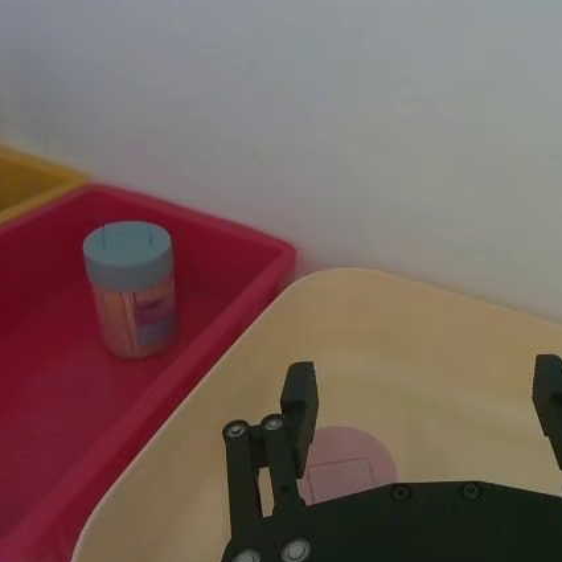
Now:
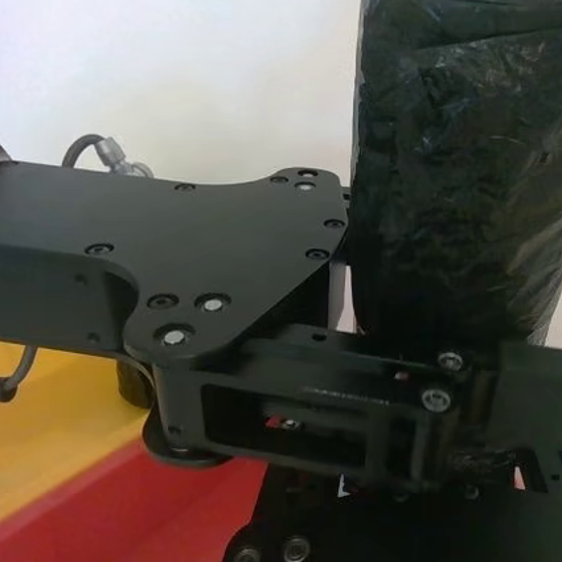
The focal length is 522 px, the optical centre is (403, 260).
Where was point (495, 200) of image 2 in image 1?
out of view
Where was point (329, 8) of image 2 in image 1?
out of view
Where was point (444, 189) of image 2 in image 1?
out of view
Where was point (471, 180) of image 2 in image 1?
out of view
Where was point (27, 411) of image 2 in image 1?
out of view
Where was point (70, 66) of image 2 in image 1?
out of view
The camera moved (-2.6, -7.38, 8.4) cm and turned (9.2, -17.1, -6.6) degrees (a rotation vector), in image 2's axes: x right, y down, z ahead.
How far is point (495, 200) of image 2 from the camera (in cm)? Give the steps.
In image 1: out of view, so can't triangulate
Depth by eye ≈ 9.1 cm
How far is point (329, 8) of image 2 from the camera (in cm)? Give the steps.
In image 1: out of view, so can't triangulate
Depth by eye ≈ 27.8 cm
